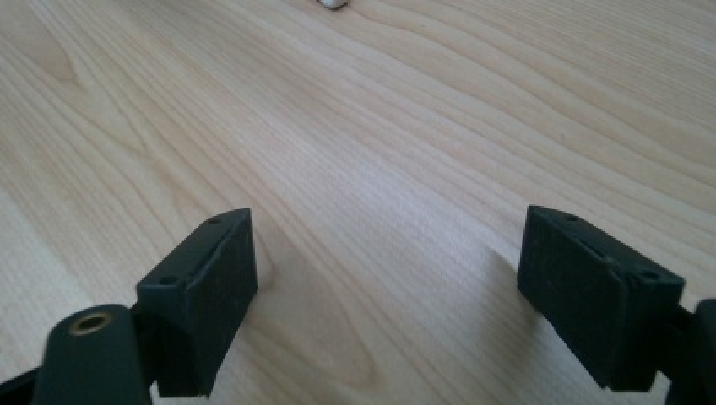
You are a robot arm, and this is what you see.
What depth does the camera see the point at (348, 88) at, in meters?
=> In camera coordinates, the point at (348, 88) has a depth of 0.140 meters.
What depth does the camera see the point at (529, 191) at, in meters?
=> In camera coordinates, the point at (529, 191) has a depth of 0.118 meters.
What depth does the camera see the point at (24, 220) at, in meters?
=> In camera coordinates, the point at (24, 220) has a depth of 0.112 meters.
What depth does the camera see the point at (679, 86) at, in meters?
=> In camera coordinates, the point at (679, 86) has a depth of 0.141 meters.
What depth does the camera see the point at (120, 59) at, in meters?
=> In camera coordinates, the point at (120, 59) has a depth of 0.148 meters.
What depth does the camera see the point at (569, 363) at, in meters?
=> In camera coordinates, the point at (569, 363) has a depth of 0.093 meters.
